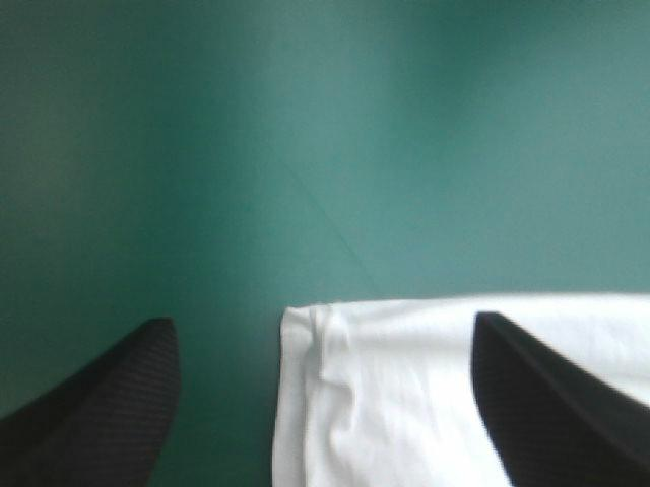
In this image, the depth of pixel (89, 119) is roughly 24.6 cm.
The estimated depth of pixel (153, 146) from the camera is 24.5 cm.
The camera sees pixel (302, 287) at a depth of 23.0 cm.
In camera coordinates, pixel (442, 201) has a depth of 25.3 cm.
